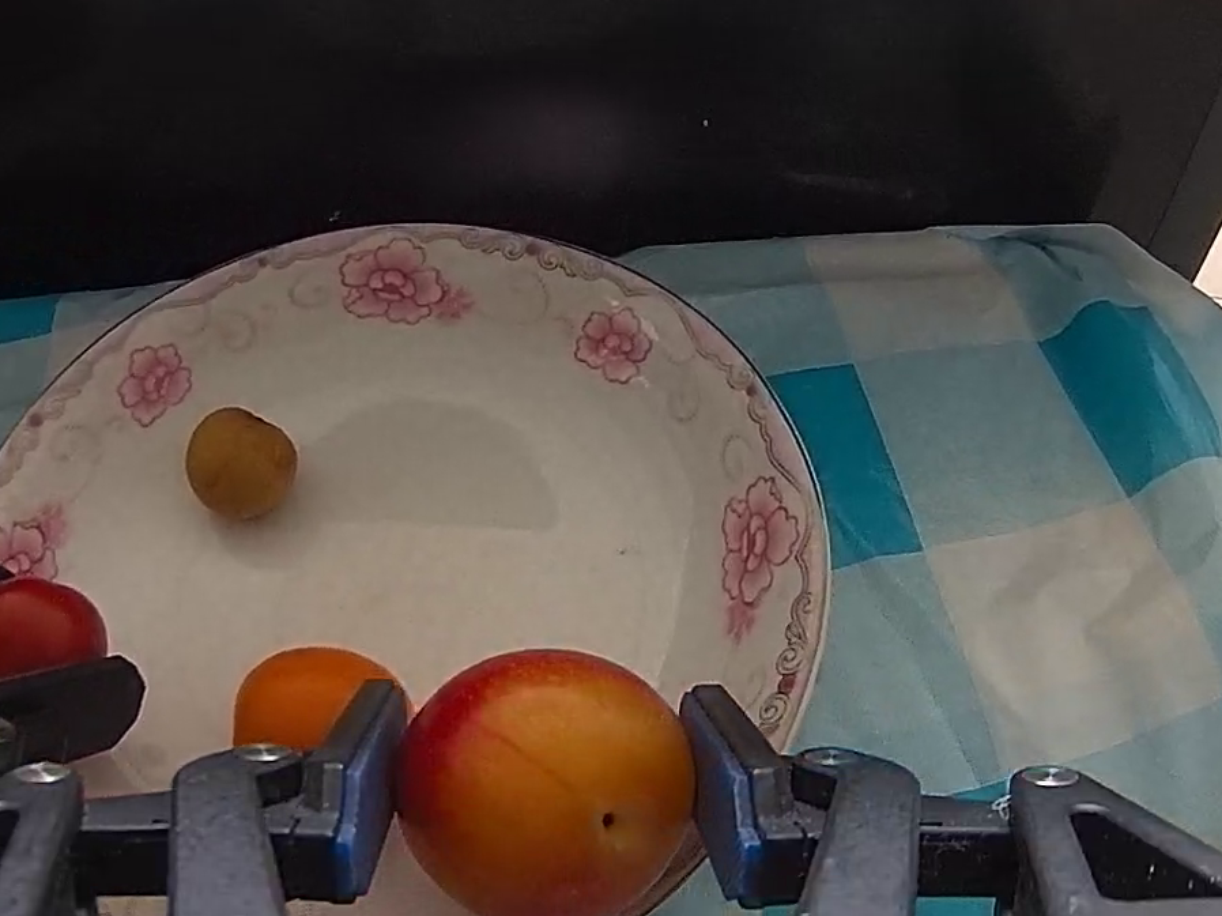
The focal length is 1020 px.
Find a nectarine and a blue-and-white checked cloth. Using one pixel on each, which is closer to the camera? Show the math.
Nectarine: pixel (543, 769), depth: about 11.4 cm
Blue-and-white checked cloth: pixel (1081, 547), depth: about 20.7 cm
Depths: 11.4 < 20.7
Closer to the camera: nectarine
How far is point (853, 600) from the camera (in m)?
0.210
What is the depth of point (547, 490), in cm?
22.1
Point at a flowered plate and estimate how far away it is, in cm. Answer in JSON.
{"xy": [536, 455], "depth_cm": 22.6}
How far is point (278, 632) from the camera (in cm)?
20.7
